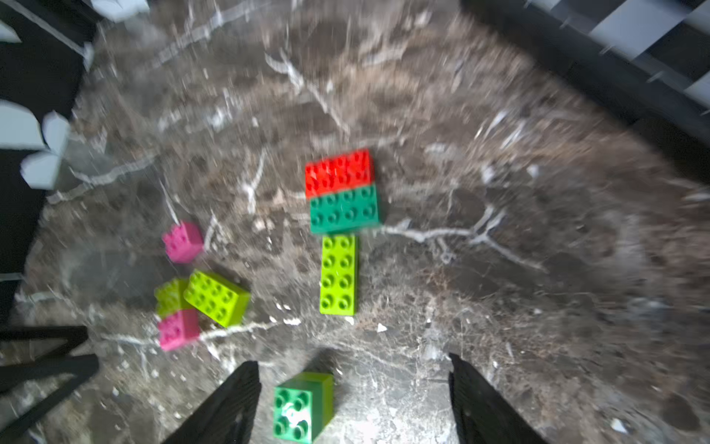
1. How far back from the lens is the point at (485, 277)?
187 mm or so.
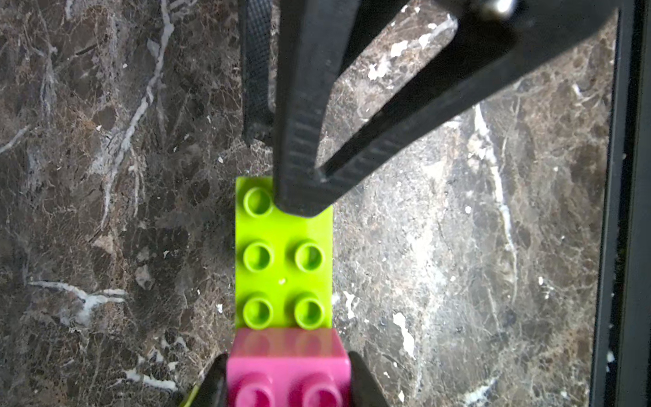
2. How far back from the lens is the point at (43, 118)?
195 mm or so.
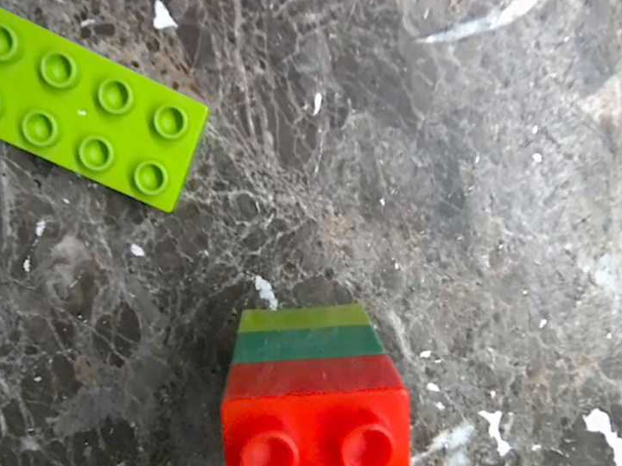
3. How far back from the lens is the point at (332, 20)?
183 mm or so.
